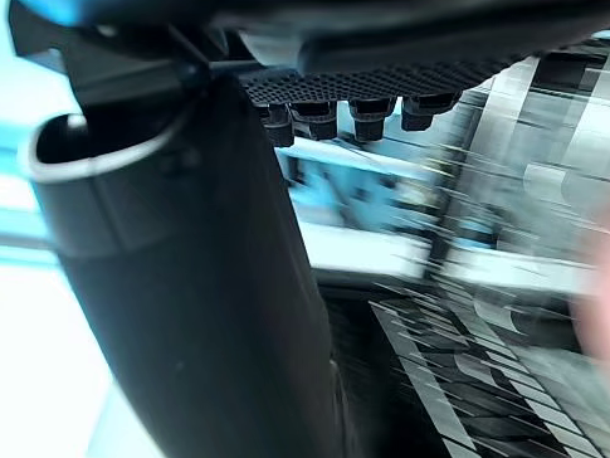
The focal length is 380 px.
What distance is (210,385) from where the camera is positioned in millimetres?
67

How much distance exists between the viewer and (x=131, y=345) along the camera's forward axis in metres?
0.063

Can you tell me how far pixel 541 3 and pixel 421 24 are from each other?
0.049 ft

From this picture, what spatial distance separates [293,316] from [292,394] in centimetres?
1.5

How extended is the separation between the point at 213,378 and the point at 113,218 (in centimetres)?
3.1

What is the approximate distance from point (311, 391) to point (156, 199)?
50 mm

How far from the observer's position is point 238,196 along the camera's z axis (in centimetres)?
6.1

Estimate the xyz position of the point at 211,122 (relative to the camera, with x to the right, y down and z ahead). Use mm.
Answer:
(-13, -15, 55)

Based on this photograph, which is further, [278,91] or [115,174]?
[278,91]

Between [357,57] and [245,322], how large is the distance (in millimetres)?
46

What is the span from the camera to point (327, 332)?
9.0 centimetres

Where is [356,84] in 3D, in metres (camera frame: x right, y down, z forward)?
(0.011, -0.030, 0.078)

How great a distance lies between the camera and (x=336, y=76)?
0.232ft

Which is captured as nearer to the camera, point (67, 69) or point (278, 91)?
point (67, 69)

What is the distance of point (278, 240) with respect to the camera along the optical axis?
0.070 metres

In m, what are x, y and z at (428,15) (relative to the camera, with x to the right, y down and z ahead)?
(0.016, -0.027, 0.046)

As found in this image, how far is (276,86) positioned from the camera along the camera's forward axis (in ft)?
0.274

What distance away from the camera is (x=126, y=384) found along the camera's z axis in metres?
0.067

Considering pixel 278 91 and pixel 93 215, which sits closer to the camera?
pixel 93 215

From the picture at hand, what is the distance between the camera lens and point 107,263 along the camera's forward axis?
2.23 inches

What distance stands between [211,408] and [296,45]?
61mm
